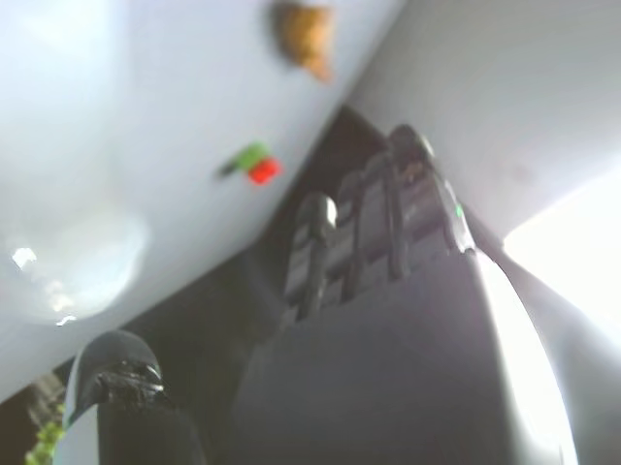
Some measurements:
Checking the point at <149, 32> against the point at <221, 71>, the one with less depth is the point at <149, 32>.
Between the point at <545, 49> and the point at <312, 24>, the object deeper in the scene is the point at <545, 49>.
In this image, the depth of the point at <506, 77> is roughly 39.3 centimeters.
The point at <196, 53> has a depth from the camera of 19.2 centimeters.
